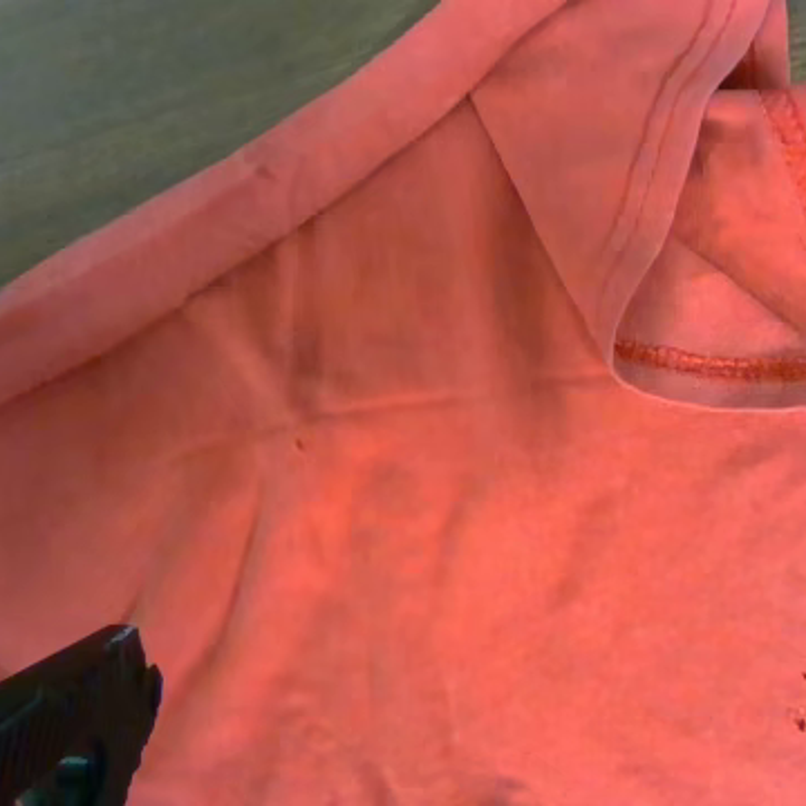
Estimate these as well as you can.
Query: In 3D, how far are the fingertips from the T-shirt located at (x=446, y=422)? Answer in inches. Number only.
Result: 4.5
